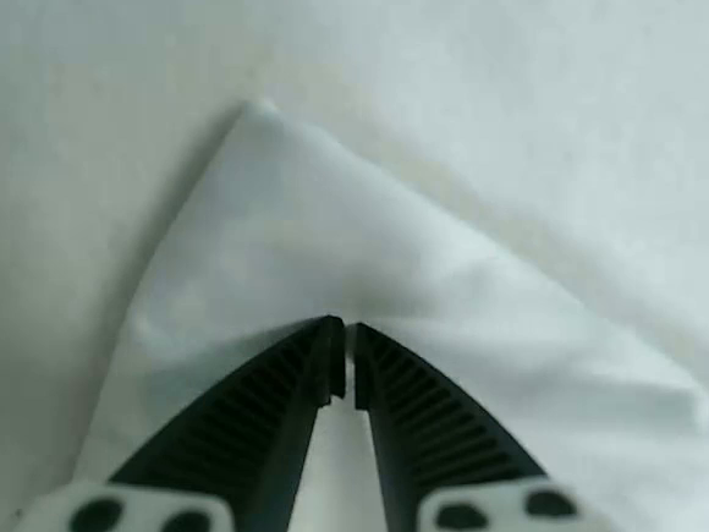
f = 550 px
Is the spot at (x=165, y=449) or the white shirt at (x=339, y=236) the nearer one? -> spot at (x=165, y=449)
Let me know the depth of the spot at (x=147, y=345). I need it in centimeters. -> 13.1
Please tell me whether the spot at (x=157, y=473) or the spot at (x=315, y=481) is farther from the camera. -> spot at (x=315, y=481)
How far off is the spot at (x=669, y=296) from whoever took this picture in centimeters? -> 13.2
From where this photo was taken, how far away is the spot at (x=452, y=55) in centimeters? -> 11.9
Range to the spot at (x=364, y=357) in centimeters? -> 12.2
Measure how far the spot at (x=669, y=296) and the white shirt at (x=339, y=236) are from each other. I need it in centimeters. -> 8.1
